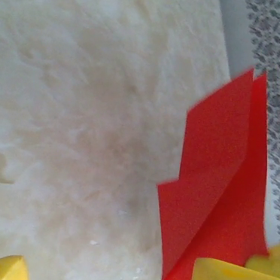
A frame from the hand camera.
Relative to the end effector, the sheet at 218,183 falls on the right.
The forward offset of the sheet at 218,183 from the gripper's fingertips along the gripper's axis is 5.5 inches.
